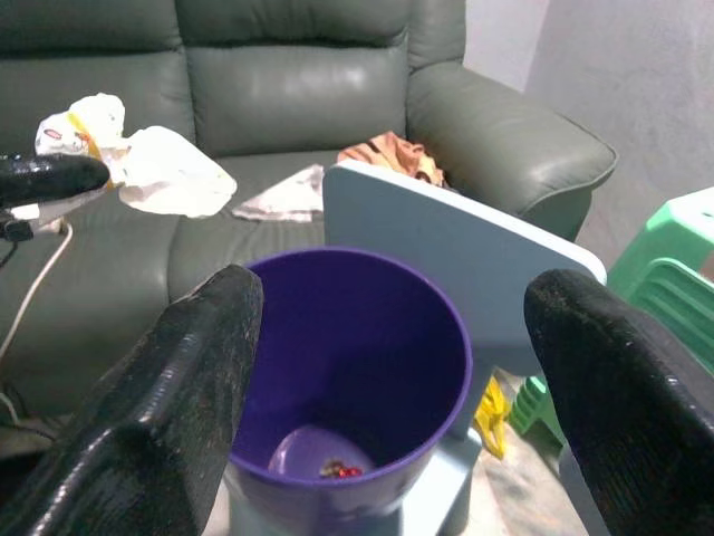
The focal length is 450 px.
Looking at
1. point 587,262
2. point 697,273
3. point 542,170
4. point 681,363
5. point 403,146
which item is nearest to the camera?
point 681,363

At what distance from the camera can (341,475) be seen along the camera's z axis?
0.635 meters

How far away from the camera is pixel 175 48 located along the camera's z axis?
105.9cm

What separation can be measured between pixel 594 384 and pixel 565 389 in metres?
0.011

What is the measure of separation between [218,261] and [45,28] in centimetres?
66.3

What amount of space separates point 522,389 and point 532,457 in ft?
0.500

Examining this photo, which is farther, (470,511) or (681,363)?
(470,511)

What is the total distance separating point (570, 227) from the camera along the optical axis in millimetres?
875

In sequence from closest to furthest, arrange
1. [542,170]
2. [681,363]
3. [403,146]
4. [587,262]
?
[681,363] → [587,262] → [542,170] → [403,146]

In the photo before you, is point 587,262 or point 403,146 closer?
point 587,262

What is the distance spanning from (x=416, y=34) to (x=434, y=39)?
0.159ft

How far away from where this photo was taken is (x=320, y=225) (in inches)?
35.05

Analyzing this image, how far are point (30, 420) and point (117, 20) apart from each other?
84.1cm

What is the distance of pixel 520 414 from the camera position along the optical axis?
100.3 centimetres

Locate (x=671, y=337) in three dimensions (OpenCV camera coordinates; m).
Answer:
(0.047, 0.011, 0.068)

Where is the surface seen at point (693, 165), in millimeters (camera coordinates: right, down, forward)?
(737, -217, 983)

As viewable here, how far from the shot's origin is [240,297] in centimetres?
8.6

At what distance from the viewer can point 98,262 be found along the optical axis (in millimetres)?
770

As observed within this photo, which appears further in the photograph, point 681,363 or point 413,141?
point 413,141

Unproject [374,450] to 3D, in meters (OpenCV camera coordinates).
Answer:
(0.026, 0.281, 0.680)

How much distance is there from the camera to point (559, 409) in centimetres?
8.7

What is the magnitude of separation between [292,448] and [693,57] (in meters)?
1.134

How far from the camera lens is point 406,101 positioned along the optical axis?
1.175 metres
